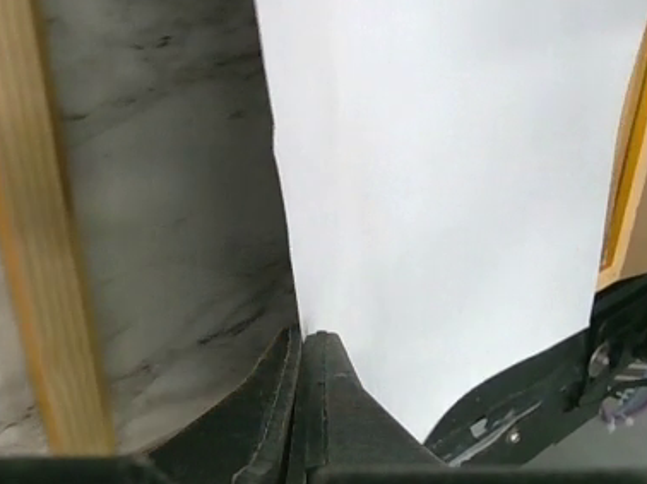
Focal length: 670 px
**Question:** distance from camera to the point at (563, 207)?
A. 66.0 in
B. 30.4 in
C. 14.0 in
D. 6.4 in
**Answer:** C

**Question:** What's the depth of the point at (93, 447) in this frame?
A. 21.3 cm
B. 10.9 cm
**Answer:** A

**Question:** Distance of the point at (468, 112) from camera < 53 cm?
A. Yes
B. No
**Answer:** A

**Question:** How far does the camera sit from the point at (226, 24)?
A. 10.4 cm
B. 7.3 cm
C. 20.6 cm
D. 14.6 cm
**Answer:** C

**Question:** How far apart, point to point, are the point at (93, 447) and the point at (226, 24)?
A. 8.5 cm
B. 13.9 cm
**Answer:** B

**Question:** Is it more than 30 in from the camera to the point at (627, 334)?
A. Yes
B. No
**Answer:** B

